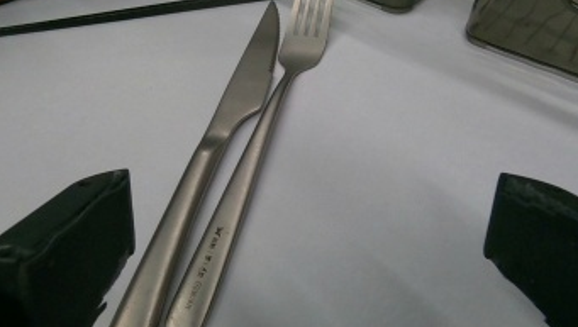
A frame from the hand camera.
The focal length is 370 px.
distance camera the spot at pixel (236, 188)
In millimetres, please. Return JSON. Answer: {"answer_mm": 144}
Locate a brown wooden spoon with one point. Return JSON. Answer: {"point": null}
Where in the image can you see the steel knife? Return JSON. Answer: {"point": [226, 121]}
